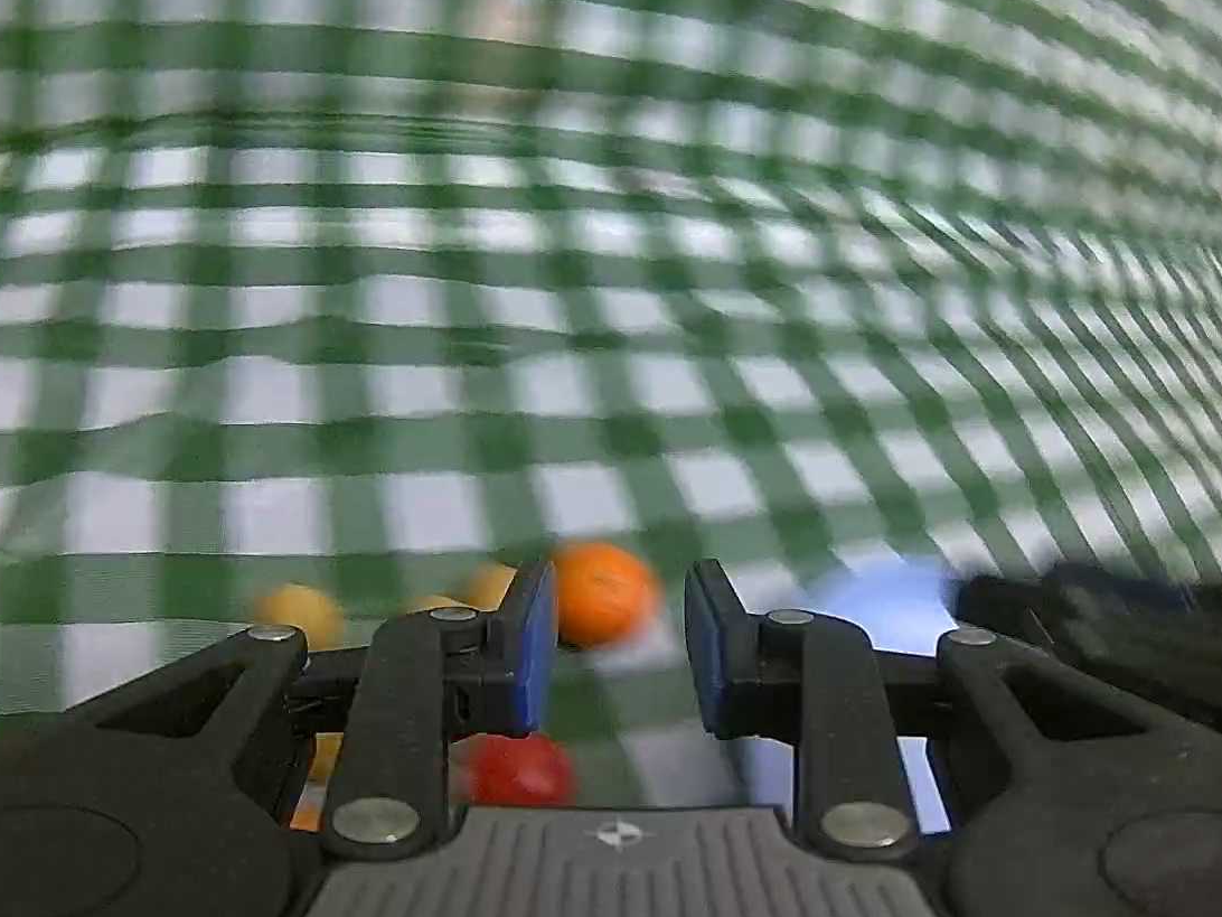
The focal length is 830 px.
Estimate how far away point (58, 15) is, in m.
0.334
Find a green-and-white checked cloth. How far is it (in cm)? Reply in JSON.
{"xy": [470, 96], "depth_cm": 47.0}
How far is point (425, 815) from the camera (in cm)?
6.1
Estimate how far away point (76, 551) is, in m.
0.235
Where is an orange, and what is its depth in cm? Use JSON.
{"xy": [607, 591], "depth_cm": 28.1}
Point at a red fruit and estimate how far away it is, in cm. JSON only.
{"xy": [514, 768], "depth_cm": 22.5}
